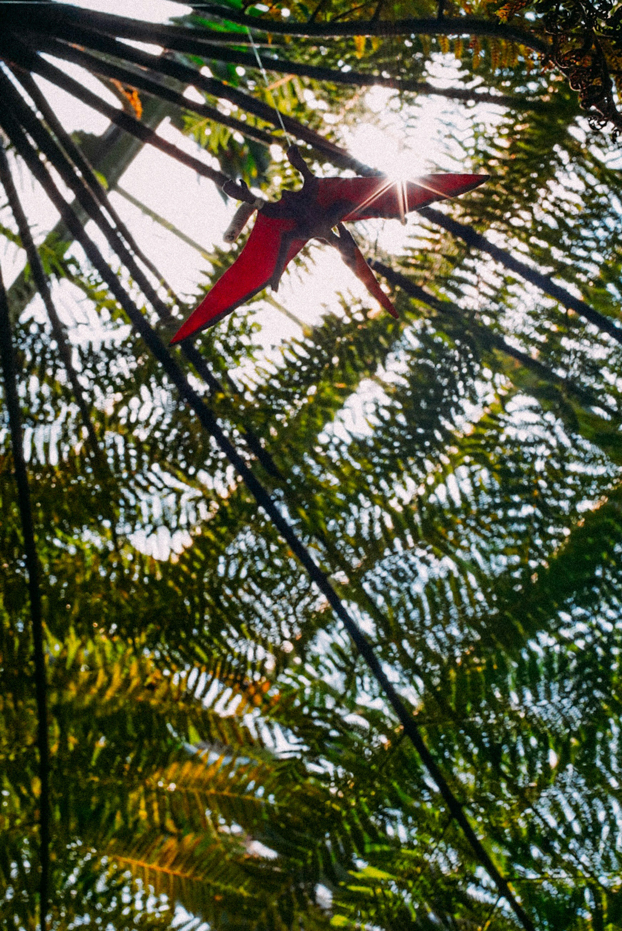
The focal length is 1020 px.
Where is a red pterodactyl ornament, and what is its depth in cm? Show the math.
Pixel: (310, 224)
Endpoints: (170, 342), (486, 177)
Size in the image = √((486 - 170)² + (342 - 177)²) = 356 px
Actual size ≈ 26.7 cm
Depth = focal length · actual size / size in the image = 1020 · 26.7 / 356 = 76.5 cm
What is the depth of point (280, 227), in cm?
76.4
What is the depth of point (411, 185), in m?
0.77
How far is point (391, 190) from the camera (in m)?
0.78
